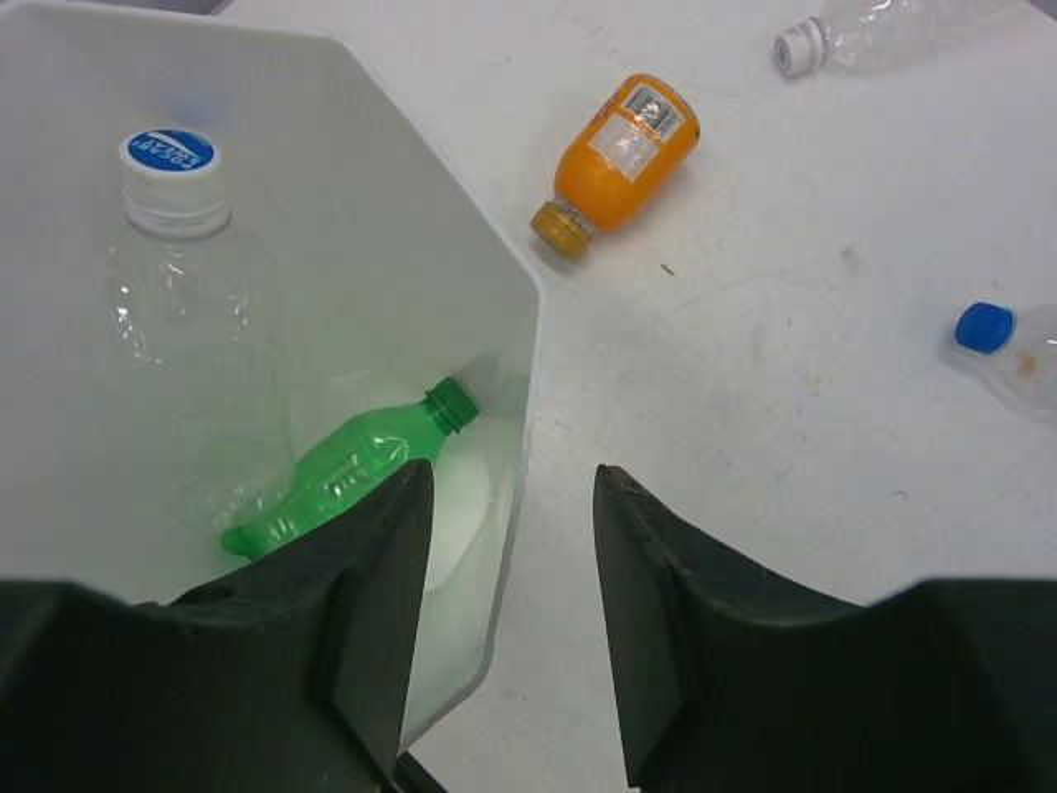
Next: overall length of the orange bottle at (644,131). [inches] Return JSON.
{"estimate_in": 4.7}
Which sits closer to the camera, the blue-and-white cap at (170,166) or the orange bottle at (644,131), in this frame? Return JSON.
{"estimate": "blue-and-white cap"}
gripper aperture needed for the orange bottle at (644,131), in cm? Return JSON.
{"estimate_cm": 5.9}
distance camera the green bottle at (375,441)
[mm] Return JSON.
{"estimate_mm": 362}
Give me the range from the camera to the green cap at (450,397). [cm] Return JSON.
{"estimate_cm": 38.2}
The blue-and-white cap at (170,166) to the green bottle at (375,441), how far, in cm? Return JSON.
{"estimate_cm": 19.6}
